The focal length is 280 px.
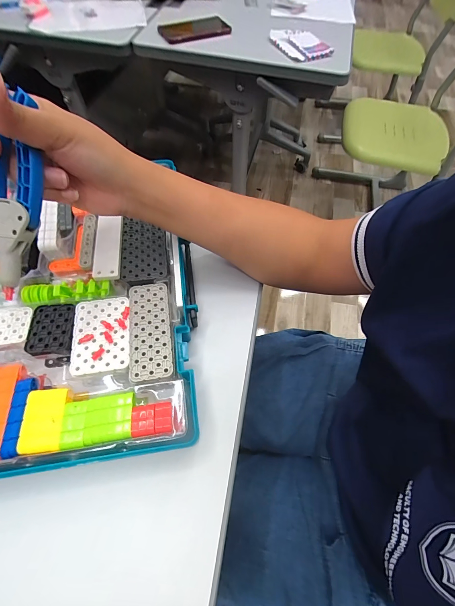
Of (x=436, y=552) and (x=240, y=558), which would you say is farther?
(x=240, y=558)

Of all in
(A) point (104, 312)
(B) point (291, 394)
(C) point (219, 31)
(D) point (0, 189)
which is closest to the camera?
(D) point (0, 189)

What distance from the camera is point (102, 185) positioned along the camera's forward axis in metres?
0.24

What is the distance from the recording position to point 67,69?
2.513 feet

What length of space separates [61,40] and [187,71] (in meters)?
0.27

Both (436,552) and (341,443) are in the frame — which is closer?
(436,552)

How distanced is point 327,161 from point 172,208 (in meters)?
1.37

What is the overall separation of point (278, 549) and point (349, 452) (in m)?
0.14

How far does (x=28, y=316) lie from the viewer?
0.27 meters

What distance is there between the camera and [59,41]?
0.67m

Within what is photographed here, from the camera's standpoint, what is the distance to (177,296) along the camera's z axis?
290mm

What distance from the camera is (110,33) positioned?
0.68m

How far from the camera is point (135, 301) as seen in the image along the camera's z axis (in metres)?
0.28

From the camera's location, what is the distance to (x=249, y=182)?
1414mm

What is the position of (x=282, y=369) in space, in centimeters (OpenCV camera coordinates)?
(8.5, 10.3, 40.9)

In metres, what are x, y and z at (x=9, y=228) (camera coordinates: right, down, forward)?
(-0.150, -0.050, 0.205)

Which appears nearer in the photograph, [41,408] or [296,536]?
[41,408]

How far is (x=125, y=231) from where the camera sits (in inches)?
13.08

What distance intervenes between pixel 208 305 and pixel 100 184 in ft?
0.51

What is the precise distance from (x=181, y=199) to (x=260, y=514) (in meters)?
0.37

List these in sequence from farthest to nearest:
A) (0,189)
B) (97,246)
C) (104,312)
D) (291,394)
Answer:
(291,394)
(97,246)
(104,312)
(0,189)

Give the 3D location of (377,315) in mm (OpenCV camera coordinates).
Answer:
(145, 14, 258)

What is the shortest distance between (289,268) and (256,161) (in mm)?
1330
